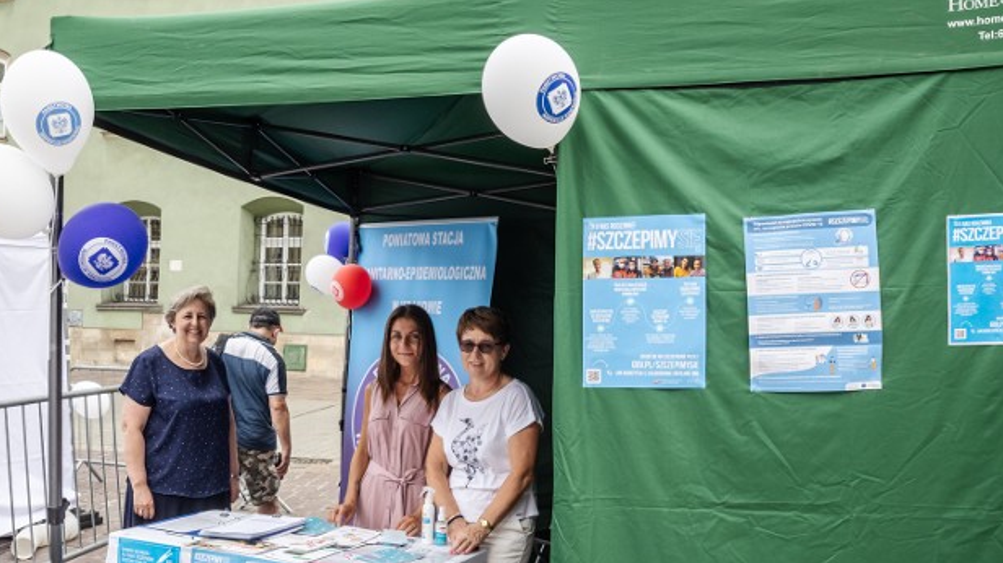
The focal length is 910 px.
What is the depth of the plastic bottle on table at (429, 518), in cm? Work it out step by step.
Edges: (428, 485), (428, 543)
Actual size ≈ 24.2 cm
Size in pixels = 543 - 485 = 58 px
Distance = focal length × actual size / size in pixels = 910 × 24.2 / 58 = 379.7 cm
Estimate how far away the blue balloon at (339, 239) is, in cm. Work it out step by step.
Edges: (343, 221), (341, 262)
Actual size ≈ 34.9 cm
Size in pixels = √((343 - 341)² + (262 - 221)²) = 41 px
Distance = focal length × actual size / size in pixels = 910 × 34.9 / 41 = 774.6 cm
